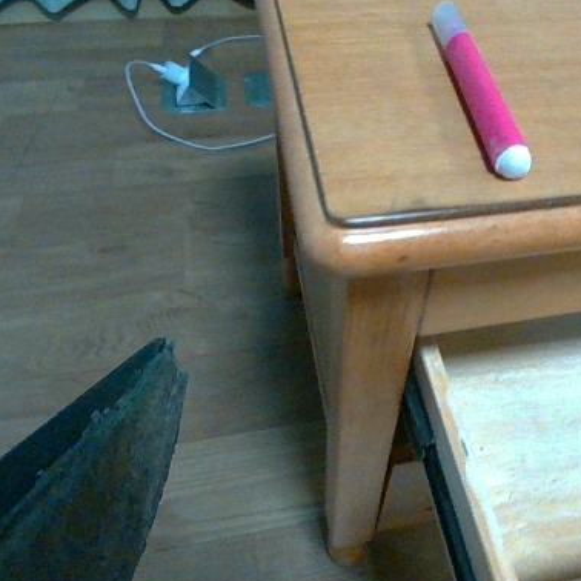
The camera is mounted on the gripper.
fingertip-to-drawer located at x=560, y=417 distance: 0.343 m
